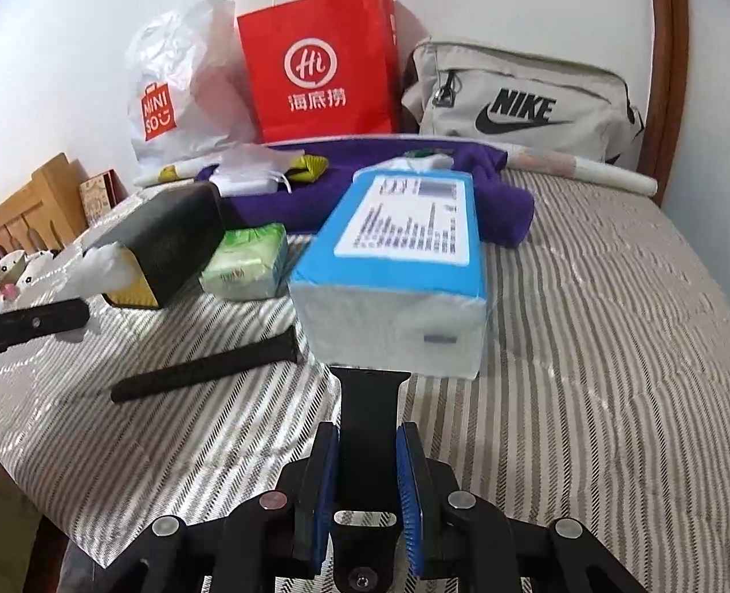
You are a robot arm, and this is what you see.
Q: Taking depth into account, what's the distance between point (305, 572) and the black strap @ (370, 429)?
A: 65 millimeters
Q: Depth to the black strap @ (370, 429), please.
A: 119 millimeters
Q: What's the distance between point (326, 469) and point (454, 457)?
A: 85 millimeters
Q: Which object has the greater depth, point (565, 230) or point (326, 469)?
A: point (565, 230)
Q: Range to point (280, 344)?
A: 207 millimeters
Q: Is the distance from the camera to point (637, 269) smaller than the distance from the camera to point (101, 404)?
A: no
Q: Given point (305, 572) and point (454, 457), return the one farther from the camera.
A: point (454, 457)
Q: Any idea how far point (280, 344) is from point (637, 269)?
A: 307 millimeters
